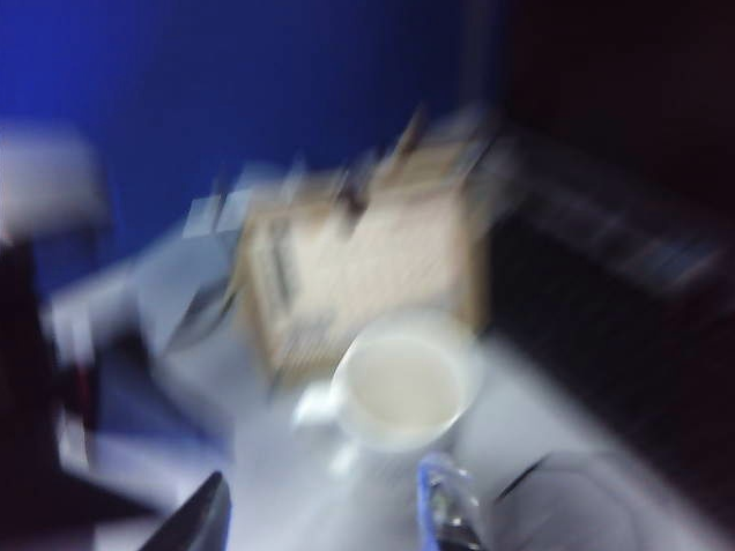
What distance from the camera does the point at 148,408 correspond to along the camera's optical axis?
0.238 m

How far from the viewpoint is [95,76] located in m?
0.467

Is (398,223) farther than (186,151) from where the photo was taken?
No

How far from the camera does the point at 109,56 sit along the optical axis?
464 mm

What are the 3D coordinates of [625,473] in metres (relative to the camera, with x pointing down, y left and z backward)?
(0.148, -0.193, -0.394)

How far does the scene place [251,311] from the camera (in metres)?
0.431

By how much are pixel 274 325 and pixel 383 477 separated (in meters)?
0.148

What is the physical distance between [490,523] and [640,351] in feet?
0.583

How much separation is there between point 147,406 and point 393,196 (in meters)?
0.243

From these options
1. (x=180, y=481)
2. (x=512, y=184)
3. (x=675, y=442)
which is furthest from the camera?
(x=512, y=184)

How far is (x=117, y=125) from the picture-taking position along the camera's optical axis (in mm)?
501

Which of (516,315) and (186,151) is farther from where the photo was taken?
(186,151)

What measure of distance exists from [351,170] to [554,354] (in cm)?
37.5

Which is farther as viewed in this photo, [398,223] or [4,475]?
[398,223]

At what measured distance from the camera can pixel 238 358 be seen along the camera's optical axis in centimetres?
49.8

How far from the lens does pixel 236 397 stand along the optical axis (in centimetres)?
46.6

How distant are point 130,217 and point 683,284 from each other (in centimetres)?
53.9

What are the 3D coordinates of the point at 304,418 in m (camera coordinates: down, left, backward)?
(0.121, 0.053, -0.447)

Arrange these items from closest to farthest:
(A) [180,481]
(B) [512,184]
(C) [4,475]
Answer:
(C) [4,475] < (A) [180,481] < (B) [512,184]

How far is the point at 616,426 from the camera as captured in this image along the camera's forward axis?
1.285 feet

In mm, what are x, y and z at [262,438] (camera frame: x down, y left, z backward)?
(135, 86, -437)

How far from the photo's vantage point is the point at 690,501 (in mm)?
352

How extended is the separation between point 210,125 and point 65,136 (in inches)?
5.29
